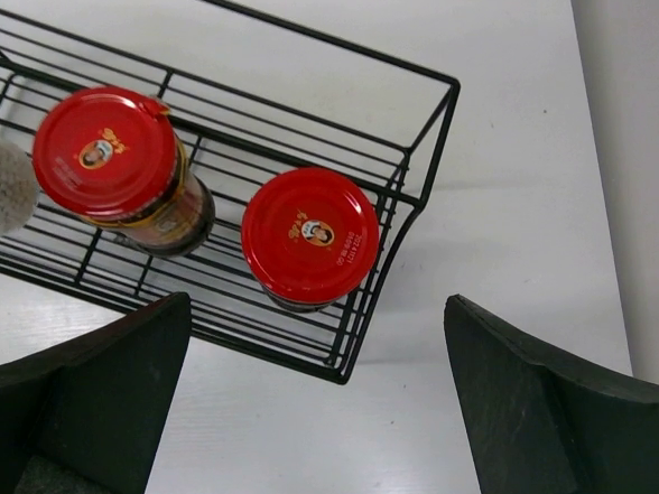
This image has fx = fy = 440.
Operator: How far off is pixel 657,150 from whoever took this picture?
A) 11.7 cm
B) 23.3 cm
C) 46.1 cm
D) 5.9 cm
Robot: C
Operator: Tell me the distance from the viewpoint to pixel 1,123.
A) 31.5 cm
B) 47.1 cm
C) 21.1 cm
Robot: B
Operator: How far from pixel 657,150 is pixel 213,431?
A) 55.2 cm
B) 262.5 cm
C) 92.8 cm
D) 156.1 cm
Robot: A
